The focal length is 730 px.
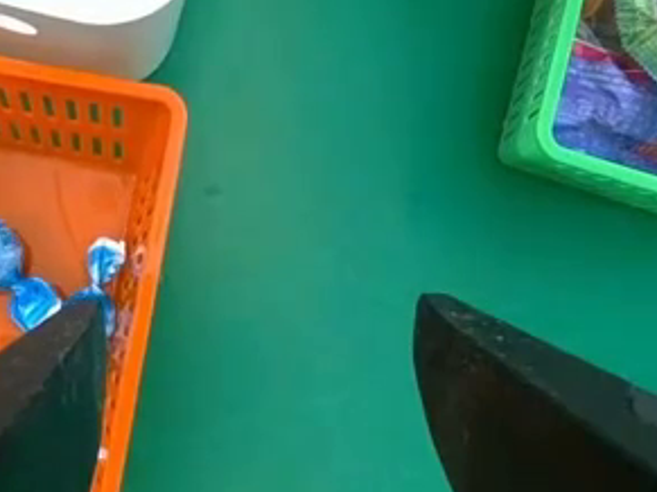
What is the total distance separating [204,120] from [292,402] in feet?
0.344

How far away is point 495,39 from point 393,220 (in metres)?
0.081

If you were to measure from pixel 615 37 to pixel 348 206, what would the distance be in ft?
0.341

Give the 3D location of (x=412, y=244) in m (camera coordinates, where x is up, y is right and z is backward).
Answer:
(0.001, 0.029, -0.276)

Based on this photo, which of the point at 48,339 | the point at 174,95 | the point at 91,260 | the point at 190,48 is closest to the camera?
the point at 48,339

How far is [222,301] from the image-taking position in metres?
0.257

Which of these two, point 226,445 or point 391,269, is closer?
point 226,445

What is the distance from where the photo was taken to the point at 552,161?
23.7 cm

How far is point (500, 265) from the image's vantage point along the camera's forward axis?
0.930ft

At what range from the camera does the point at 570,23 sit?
234mm

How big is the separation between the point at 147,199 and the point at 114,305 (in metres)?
0.041

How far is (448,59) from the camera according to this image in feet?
0.944

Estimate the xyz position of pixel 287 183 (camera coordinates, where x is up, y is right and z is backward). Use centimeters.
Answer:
(2.2, -1.5, -26.8)

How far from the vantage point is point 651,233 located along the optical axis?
0.980 feet

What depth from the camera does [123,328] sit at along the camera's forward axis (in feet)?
0.690

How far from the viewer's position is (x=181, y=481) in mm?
247

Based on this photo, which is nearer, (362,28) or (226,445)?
(226,445)

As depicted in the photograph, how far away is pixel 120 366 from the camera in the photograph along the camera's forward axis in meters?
0.199

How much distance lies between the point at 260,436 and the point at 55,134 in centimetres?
12.4

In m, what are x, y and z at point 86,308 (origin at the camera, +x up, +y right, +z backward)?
(-0.009, -0.033, -0.096)

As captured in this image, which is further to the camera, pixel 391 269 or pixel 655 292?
pixel 655 292

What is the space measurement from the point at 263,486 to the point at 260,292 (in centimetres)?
6.6

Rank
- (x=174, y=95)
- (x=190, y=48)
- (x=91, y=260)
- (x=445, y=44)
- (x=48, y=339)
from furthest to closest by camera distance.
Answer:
1. (x=445, y=44)
2. (x=190, y=48)
3. (x=91, y=260)
4. (x=174, y=95)
5. (x=48, y=339)
